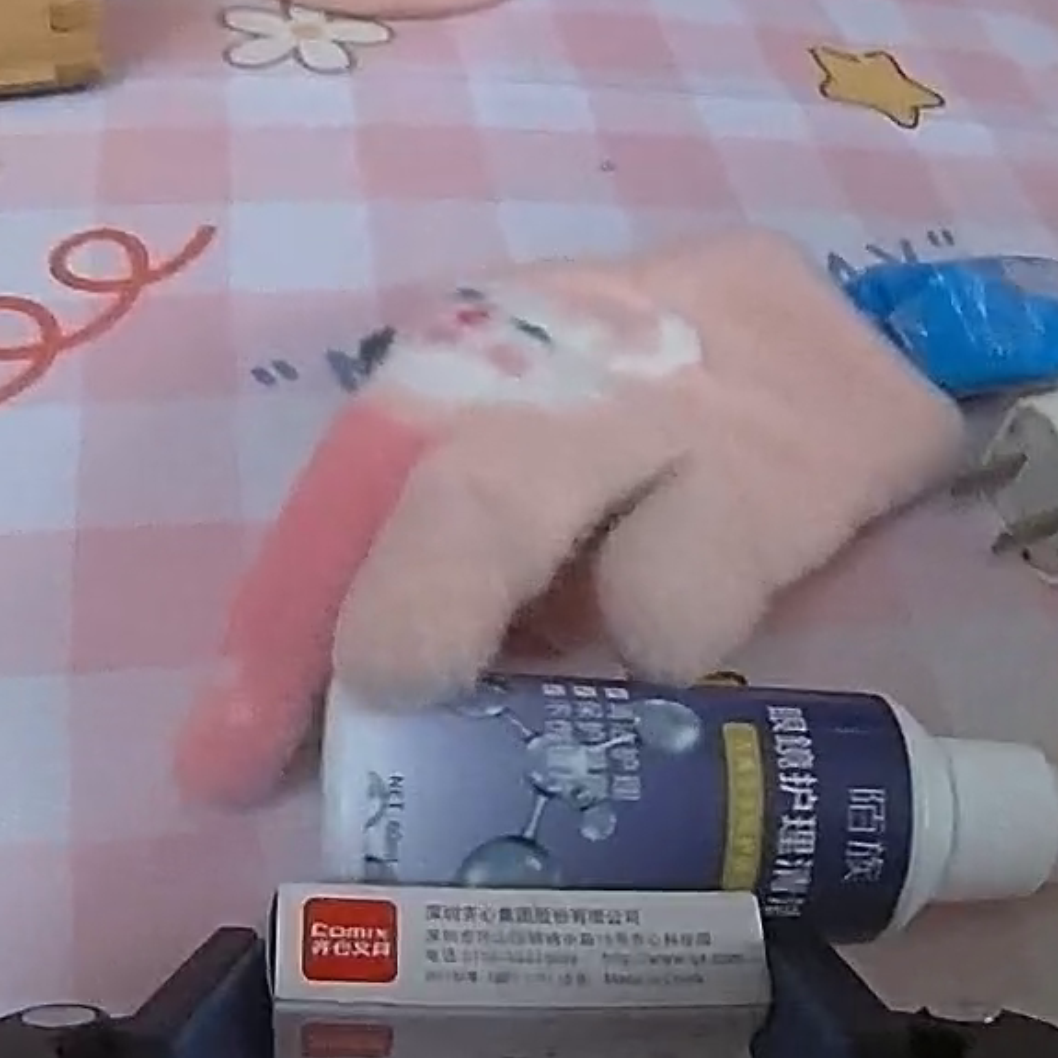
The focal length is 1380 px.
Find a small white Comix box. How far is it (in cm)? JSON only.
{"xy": [516, 977], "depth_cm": 13.2}
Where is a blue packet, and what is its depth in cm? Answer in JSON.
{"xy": [1003, 319], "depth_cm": 22.0}
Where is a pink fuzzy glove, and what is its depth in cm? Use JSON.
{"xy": [589, 473], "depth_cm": 17.3}
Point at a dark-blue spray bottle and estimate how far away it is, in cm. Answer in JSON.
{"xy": [700, 803], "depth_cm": 15.4}
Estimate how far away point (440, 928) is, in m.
0.133
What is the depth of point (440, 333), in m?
0.191
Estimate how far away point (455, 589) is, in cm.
15.5
